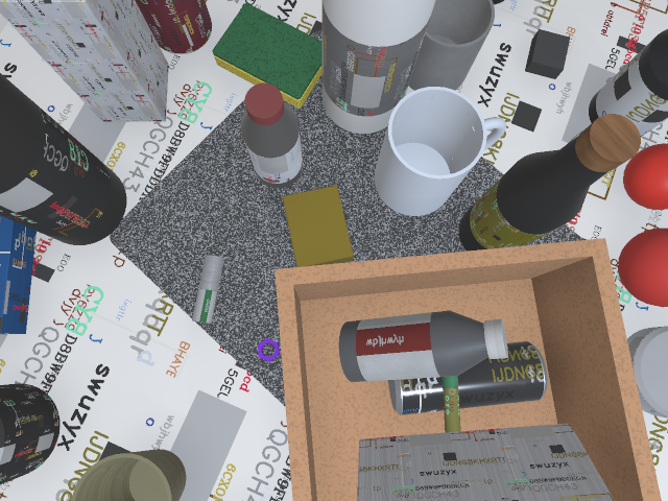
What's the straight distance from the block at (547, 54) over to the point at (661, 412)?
approx. 37.4 cm

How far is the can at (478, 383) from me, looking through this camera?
approx. 43.3 cm

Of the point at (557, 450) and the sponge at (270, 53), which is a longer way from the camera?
the sponge at (270, 53)

